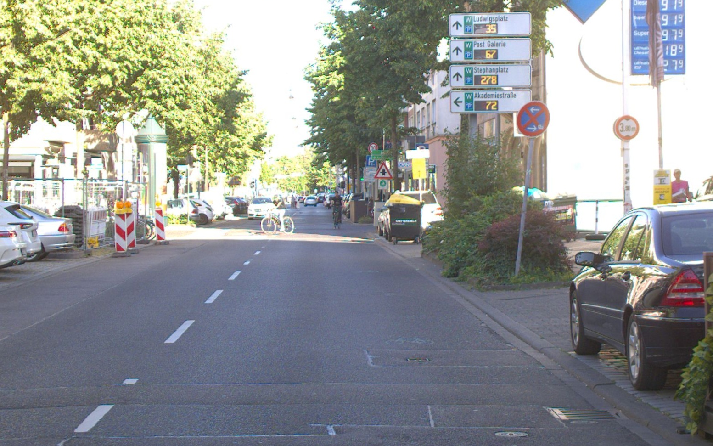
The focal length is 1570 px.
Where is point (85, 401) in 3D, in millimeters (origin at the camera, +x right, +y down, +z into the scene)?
(-2043, 1336, 11850)

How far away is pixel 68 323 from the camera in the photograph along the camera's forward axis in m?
19.1

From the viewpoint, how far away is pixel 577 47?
4722 centimetres

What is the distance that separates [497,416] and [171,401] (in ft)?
8.05

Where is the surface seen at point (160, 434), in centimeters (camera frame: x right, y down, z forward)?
(-127, 135, 1012)

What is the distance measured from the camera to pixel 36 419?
10998 mm

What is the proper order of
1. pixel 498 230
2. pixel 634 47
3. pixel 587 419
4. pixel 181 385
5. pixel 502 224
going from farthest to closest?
pixel 634 47 > pixel 498 230 > pixel 502 224 > pixel 181 385 > pixel 587 419

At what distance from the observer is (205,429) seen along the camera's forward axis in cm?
1039

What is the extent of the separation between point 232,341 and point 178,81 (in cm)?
3669

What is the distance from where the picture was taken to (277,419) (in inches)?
429

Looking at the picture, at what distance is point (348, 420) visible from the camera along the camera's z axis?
1069 cm

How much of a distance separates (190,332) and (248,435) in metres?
7.19

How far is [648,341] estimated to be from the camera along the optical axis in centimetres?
1221

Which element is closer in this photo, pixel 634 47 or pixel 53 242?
pixel 53 242

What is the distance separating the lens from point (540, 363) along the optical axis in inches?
570

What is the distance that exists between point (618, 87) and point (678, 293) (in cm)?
3654

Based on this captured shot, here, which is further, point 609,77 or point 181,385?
point 609,77

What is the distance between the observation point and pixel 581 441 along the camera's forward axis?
990cm

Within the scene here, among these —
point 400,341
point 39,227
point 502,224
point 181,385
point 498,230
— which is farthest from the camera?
point 39,227

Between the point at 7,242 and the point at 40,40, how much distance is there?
11880 millimetres

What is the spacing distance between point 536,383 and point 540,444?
3136 mm

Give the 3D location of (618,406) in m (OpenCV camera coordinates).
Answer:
(1.95, 1.35, 11.74)

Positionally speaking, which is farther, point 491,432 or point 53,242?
point 53,242
